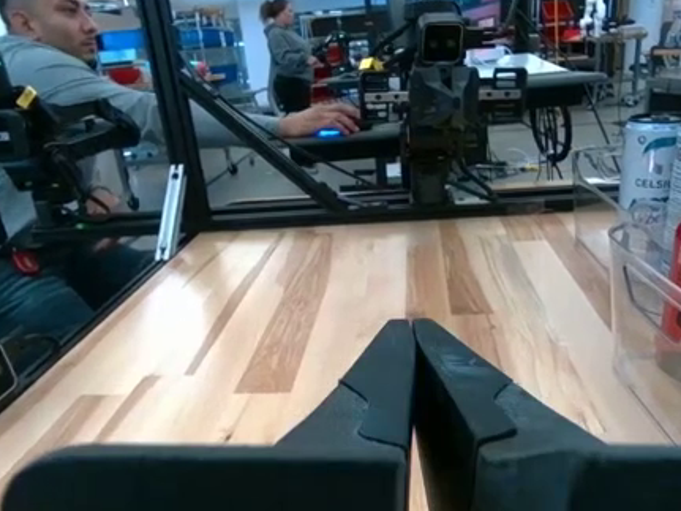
What's the distance between the point at (250, 56) and the point at (417, 109), in inches? Answer: 158.2
I need to know: is the point at (250, 56) over 100 inches from the camera? Answer yes or no. Answer: Yes.
By how much does the camera's distance to the point at (177, 152) exceed its distance to the point at (302, 347), in inches? Answer: 11.9
What is the depth value of the point at (182, 128), in inches? Answer: 29.6
I want to know how far the point at (56, 426) is from the camera. [inches] Answer: 15.4
